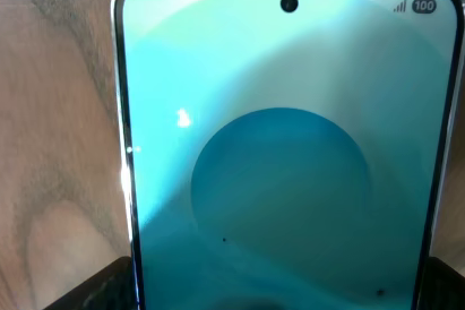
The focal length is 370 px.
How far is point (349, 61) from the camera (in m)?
0.074
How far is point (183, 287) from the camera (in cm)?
8.9
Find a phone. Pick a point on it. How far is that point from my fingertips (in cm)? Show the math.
Where the fingertips would meet: at (269, 281), depth: about 9.5 cm
Phone: at (289, 69), depth: about 7.4 cm
Forward = object depth - fingertip depth = 7.4 - 9.5 = -2.1 cm
Right of the fingertips: about 0.4 cm
Down from the fingertips: about -5.0 cm
Total distance = sqrt(forward^2 + right^2 + down^2) = sqrt((-2.1)^2 + 0.4^2 + (-5.0)^2) = 5.4 cm
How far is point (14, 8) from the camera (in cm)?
11.8
